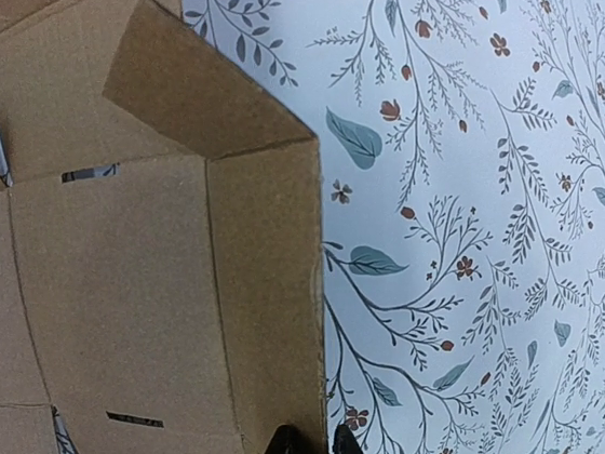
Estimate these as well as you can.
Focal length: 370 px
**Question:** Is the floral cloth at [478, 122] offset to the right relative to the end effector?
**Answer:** Yes.

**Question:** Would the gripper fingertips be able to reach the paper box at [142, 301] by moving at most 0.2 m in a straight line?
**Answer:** Yes.

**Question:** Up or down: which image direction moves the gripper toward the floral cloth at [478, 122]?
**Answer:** Up.

